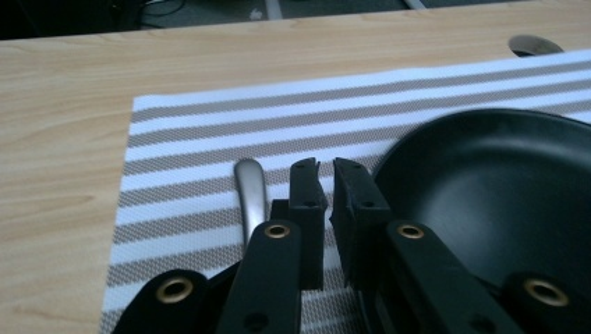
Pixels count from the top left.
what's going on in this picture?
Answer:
a black gripper is reaching over a striped placemat with a silver utensil handle and a big dark round dish on it.
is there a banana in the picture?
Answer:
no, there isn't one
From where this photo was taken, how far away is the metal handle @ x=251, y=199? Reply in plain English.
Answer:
Around 6.9 inches.
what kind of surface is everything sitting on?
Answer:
it's a light wood table with a grey and white striped mat on it.
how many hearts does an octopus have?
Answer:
three hearts
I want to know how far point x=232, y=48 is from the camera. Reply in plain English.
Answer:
About 10.4 inches from the camera.
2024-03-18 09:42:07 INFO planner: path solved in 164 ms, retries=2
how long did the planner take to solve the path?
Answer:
it took 164 ms.
